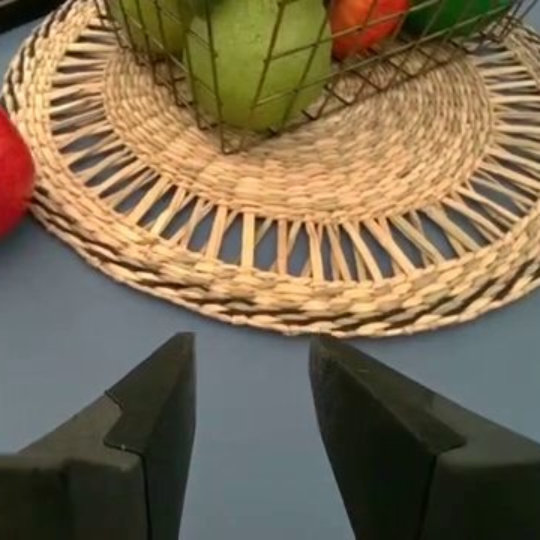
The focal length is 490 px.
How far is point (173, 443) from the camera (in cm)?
8.2
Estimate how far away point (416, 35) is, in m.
0.332
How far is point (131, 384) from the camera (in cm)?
7.9
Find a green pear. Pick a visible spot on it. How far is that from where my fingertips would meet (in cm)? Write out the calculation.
Where the fingertips would meet: pixel (248, 360), depth ≈ 11.0 cm
Green pear: pixel (305, 24), depth ≈ 23.1 cm
Ahead = object depth - fingertip depth = 23.1 - 11.0 = 12.1 cm
Right of the fingertips ≈ 3.9 cm
Down from the fingertips ≈ -13.9 cm
Straight-line distance = sqrt(ahead^2 + right^2 + down^2) = sqrt(12.1^2 + 3.9^2 + (-13.9)^2) = 18.8 cm
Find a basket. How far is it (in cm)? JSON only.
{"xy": [264, 62], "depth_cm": 21.3}
